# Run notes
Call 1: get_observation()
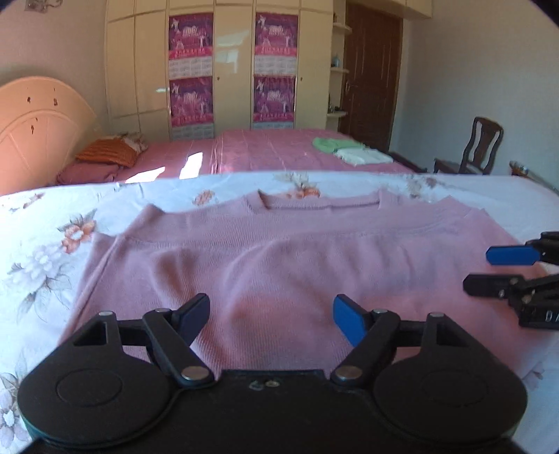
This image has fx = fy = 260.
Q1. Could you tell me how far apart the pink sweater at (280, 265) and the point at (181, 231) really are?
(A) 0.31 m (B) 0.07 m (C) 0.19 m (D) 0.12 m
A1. D

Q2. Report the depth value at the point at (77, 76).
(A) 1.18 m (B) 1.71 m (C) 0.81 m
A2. A

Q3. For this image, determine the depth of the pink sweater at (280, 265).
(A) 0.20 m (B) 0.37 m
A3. A

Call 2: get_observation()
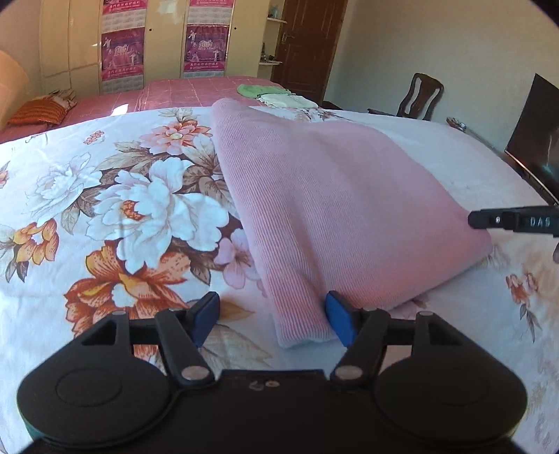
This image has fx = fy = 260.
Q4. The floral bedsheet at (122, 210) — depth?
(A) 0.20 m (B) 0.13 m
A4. A

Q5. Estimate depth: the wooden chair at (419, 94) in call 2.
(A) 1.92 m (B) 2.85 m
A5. A

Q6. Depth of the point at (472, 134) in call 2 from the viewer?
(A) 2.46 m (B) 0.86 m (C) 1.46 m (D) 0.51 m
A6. C

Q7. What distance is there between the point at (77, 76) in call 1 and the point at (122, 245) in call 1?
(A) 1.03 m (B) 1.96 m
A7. B

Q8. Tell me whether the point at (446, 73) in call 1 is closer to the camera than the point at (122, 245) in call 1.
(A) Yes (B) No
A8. B

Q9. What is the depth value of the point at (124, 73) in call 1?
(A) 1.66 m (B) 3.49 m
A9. A

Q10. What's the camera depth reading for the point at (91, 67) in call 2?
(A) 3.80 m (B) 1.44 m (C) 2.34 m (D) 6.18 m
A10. B

